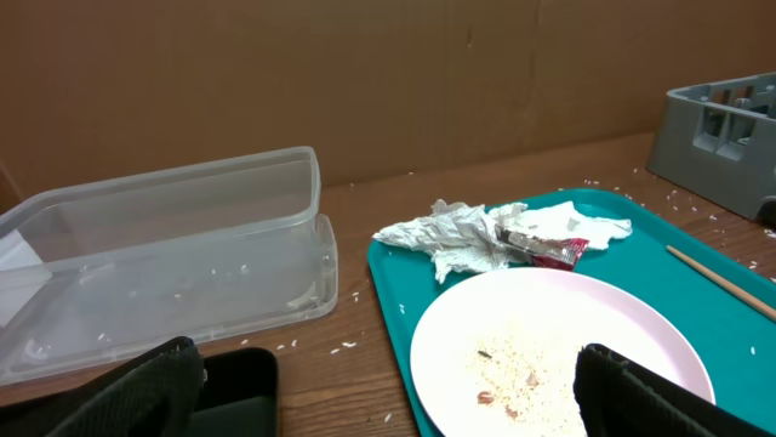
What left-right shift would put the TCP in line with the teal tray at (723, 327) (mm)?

Right 254 millimetres

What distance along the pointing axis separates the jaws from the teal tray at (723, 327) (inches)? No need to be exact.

6 inches

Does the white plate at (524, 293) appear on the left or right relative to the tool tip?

Right

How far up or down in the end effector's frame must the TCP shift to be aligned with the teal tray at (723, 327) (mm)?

Down 131 millimetres

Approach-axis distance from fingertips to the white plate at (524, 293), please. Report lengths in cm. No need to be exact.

20 centimetres

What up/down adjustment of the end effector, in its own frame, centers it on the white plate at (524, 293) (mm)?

Down 128 millimetres

